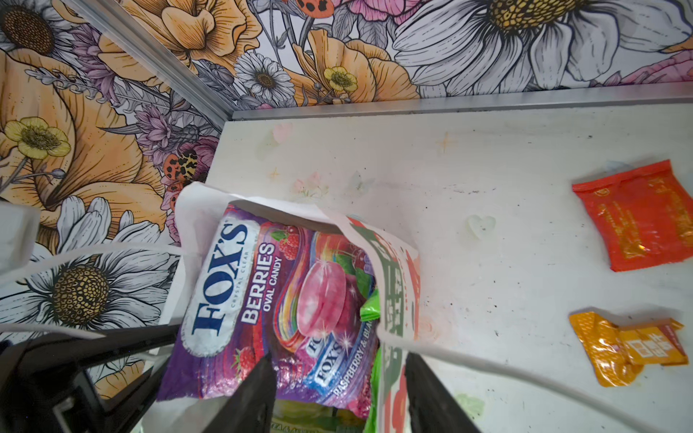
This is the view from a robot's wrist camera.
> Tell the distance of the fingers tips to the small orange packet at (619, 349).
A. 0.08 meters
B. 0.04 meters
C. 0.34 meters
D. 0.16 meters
C
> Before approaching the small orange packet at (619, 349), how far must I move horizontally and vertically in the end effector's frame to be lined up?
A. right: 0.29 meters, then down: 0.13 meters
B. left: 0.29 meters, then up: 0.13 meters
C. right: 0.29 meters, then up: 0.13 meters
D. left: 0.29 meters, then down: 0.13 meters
A
